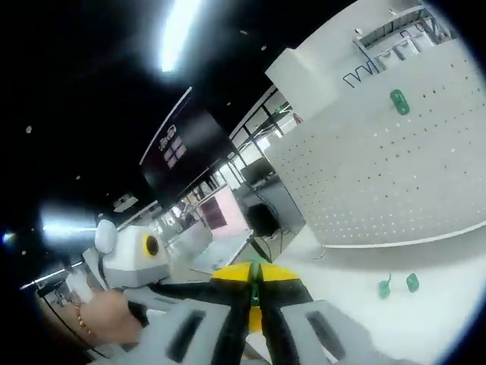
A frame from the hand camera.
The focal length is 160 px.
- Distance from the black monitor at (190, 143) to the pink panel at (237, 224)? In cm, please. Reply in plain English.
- Around 41.5 cm.
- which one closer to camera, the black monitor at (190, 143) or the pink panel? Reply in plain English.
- The black monitor is closer.
